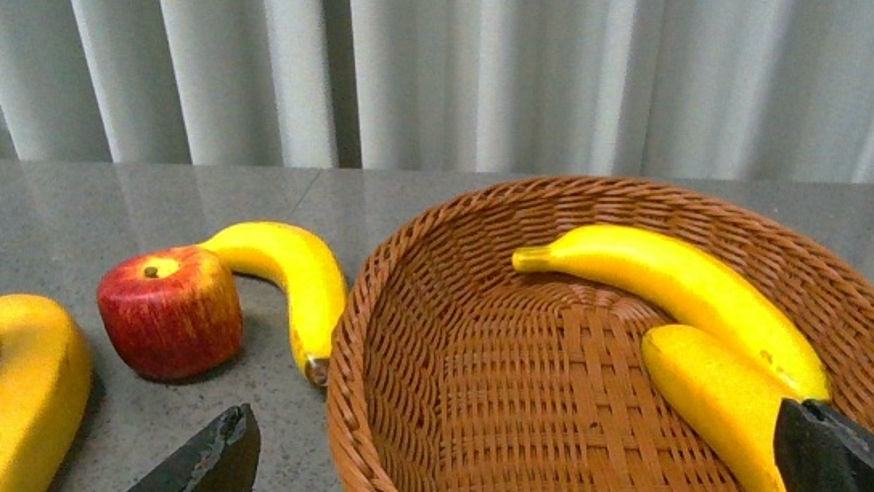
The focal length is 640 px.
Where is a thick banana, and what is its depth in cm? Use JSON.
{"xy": [661, 267], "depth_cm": 37.4}
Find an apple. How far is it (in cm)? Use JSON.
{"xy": [167, 303], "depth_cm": 32.7}
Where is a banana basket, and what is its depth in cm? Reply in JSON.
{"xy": [518, 468], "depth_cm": 28.6}
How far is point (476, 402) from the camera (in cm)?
32.1
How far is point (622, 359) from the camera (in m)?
0.353
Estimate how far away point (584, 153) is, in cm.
65.3
